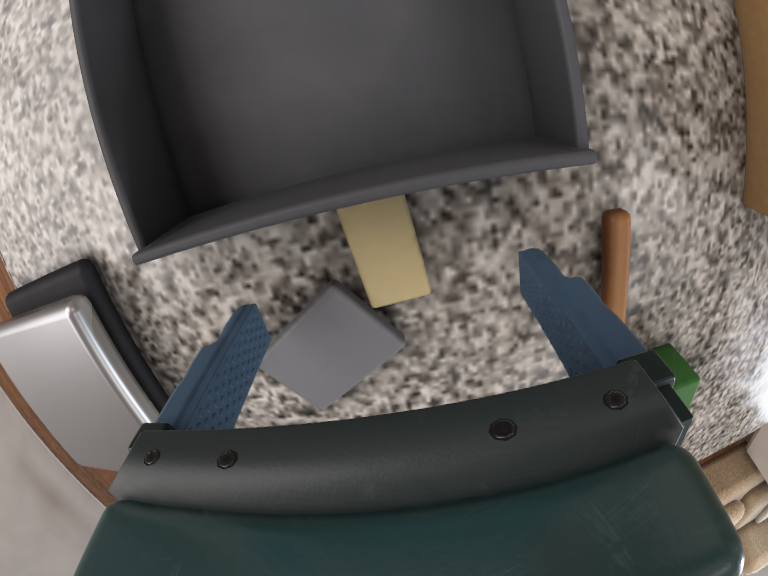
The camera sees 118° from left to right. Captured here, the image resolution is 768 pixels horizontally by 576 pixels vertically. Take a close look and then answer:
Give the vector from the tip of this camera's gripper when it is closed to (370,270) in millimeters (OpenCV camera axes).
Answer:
(-7, -12, 17)

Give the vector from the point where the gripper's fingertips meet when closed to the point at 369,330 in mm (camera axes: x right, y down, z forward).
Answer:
(-8, 16, 28)

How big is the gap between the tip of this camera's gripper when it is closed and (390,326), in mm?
36

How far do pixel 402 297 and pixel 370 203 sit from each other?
0.05 meters

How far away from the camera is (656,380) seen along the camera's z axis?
66 mm

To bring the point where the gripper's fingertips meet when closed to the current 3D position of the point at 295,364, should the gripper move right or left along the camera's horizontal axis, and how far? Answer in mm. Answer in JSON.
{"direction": "left", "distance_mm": 48}

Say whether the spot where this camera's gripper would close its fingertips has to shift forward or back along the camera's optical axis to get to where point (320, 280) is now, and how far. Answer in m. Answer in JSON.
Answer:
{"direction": "forward", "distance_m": 0.027}

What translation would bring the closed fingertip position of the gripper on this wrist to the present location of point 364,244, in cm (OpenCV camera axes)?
(-1.0, -2.3, 1.1)

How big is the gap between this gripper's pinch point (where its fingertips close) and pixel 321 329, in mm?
45

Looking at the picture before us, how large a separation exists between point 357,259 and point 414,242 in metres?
0.03

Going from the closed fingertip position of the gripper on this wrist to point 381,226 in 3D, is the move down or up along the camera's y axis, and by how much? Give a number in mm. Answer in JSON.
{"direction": "up", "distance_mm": 31}

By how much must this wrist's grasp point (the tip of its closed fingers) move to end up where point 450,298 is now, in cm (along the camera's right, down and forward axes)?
(3.2, 0.1, 3.0)

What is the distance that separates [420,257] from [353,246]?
0.100ft

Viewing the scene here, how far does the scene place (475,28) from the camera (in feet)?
0.39

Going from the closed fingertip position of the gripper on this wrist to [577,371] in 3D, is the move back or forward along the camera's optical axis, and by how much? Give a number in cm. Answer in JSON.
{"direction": "back", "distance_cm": 5.8}

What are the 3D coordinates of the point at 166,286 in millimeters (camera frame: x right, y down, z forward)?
(-120, -1, 182)

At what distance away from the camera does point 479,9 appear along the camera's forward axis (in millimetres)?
116

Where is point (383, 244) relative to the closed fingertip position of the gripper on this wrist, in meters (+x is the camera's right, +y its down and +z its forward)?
(-0.001, -0.023, 0.011)

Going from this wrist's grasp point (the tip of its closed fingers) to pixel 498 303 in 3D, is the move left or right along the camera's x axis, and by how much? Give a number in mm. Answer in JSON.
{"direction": "right", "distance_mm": 57}

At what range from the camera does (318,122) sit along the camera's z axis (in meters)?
0.14
